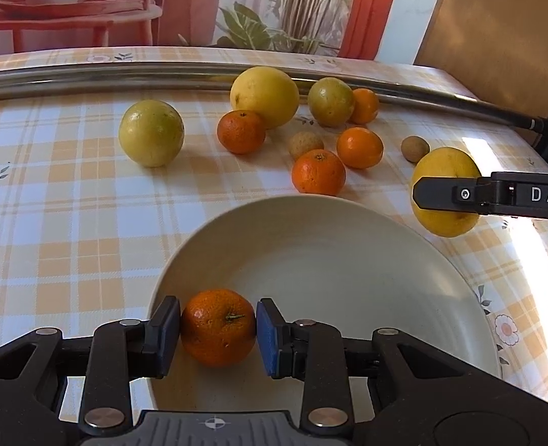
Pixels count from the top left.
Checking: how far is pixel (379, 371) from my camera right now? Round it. About 9 centimeters from the camera.
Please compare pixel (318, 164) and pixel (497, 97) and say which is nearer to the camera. That would be pixel (318, 164).
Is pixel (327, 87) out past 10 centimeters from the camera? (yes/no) yes
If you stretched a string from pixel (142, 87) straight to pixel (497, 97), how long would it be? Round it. Estimated: 68 centimeters.
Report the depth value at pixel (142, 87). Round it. Roughly 32 centimeters.
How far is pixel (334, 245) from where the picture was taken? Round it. 24 centimeters or so.
